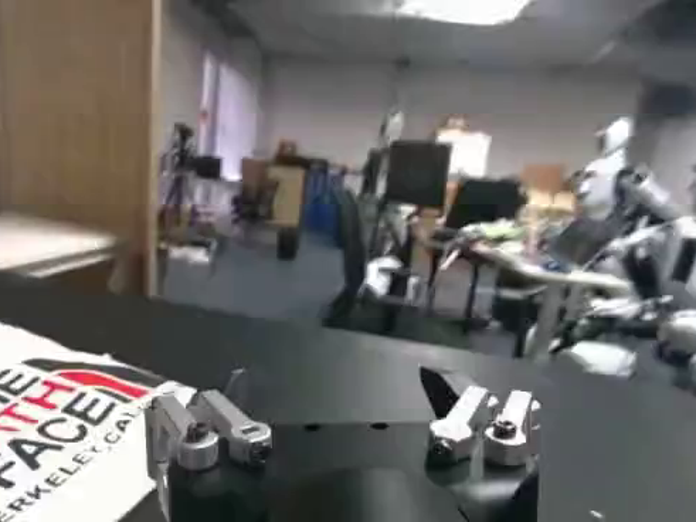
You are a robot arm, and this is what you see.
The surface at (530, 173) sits 7.60 metres from the camera.
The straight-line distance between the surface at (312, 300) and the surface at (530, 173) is 5.08 metres.
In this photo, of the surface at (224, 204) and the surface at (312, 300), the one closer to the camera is the surface at (312, 300).
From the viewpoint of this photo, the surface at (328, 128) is 7.82 metres away.
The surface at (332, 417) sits 0.45 metres from the camera.
